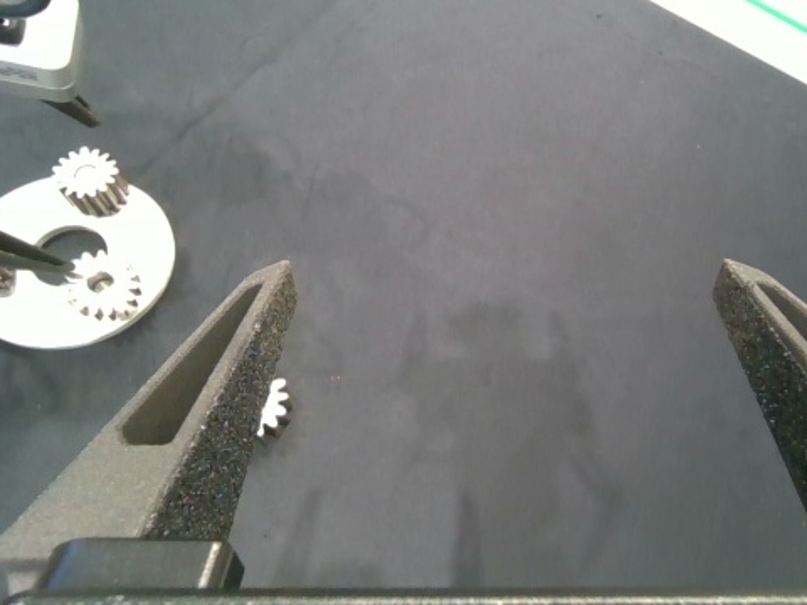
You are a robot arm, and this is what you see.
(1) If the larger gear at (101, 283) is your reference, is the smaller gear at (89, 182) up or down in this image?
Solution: Up.
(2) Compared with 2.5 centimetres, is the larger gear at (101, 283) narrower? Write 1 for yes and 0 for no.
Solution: 0
